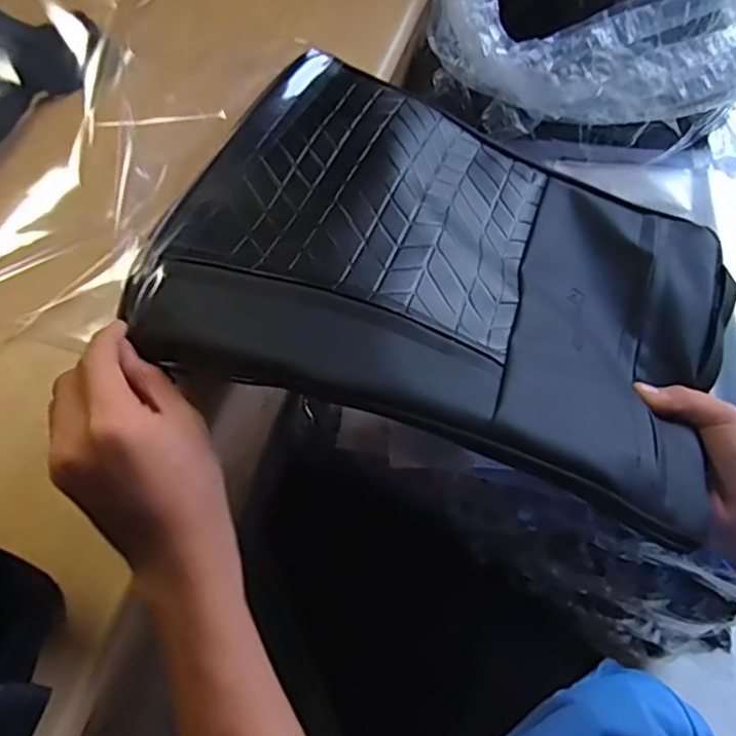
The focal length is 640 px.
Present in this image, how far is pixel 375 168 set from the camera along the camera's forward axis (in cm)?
41.0

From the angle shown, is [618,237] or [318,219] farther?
[618,237]

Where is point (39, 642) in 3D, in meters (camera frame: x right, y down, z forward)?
(-0.165, 0.138, 0.357)

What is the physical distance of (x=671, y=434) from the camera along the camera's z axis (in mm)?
366

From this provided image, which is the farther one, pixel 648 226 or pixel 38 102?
pixel 38 102

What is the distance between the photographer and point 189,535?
12.83 inches

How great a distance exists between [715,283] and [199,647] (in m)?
0.392

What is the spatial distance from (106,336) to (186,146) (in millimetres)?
176

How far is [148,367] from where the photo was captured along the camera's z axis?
1.163 feet

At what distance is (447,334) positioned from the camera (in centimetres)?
34.5

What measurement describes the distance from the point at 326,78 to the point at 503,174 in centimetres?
15.0

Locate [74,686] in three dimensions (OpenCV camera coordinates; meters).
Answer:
(-0.146, 0.159, 0.354)

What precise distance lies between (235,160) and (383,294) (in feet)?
0.496

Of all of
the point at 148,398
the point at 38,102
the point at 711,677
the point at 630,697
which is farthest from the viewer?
the point at 711,677

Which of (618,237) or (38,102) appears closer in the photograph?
(618,237)

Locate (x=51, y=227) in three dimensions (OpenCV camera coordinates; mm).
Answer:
(-217, -99, 463)

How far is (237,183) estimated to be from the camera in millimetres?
409

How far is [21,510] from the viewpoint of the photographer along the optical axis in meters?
0.377

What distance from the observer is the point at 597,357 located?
15.43 inches

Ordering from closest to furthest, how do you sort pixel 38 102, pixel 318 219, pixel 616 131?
pixel 318 219 < pixel 38 102 < pixel 616 131

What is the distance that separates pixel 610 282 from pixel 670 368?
7.3 cm

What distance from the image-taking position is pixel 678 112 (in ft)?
1.749

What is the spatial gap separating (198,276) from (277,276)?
45 millimetres
